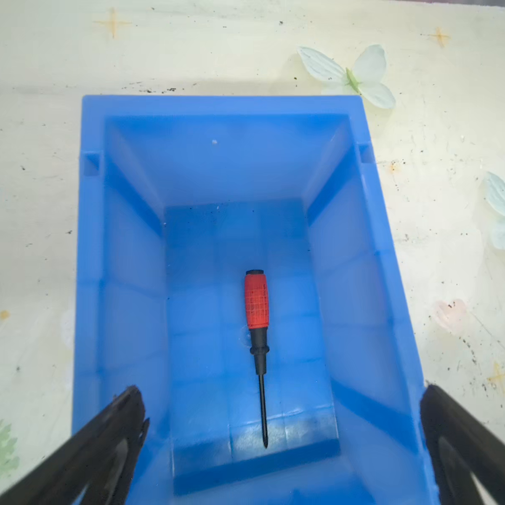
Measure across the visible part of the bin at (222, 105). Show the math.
Real size ~ 15.3 cm
Edge pixels: (76, 300), (405, 300)
Apparent size = 405 - 76 = 329 px
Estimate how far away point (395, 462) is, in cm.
14.8
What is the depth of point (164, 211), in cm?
24.4
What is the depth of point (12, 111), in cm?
24.8
